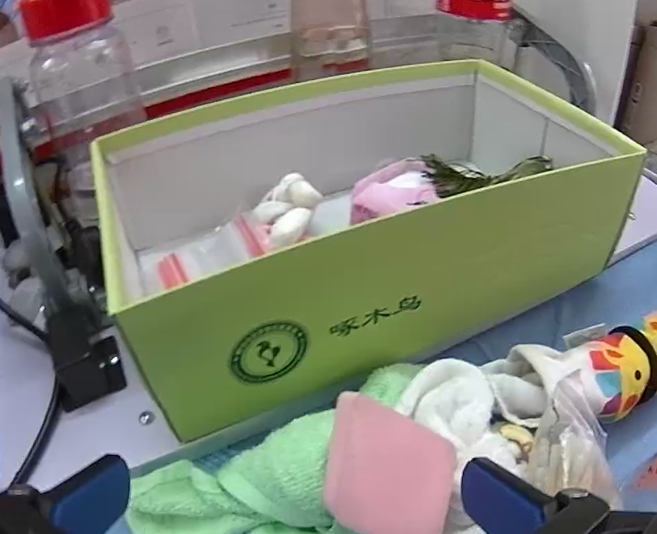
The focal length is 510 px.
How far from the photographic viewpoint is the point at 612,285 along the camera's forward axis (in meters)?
0.304

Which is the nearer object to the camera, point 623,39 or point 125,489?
point 125,489

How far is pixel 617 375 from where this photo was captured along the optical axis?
0.203 meters

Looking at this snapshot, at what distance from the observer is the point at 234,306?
18.3 cm

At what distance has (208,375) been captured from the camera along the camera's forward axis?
0.198 meters

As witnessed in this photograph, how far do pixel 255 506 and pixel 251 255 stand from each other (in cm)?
13.9

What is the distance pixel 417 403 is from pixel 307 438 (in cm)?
4.6

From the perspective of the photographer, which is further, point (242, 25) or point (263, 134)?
point (242, 25)

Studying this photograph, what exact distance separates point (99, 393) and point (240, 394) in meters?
0.083

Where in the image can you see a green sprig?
(477, 173)

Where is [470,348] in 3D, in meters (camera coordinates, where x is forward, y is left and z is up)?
(0.271, -0.079, -0.043)

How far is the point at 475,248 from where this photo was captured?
22.4 cm

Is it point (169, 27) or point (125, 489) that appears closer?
point (125, 489)

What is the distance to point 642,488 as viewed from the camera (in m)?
0.178

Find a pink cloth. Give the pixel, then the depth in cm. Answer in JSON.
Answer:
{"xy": [388, 189], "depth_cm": 30.4}

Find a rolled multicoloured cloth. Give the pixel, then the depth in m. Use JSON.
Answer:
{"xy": [640, 360], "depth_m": 0.212}

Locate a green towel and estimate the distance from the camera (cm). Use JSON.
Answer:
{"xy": [215, 498], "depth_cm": 19.0}

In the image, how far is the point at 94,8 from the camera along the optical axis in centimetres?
24.5

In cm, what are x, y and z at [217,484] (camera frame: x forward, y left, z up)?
(19.4, 4.6, -8.9)

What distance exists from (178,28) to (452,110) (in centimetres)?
22.9

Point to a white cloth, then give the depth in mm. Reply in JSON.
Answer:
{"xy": [449, 395], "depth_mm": 196}

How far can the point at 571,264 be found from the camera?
27.1 centimetres

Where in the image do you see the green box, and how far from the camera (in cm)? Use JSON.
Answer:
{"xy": [373, 286], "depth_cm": 21.0}
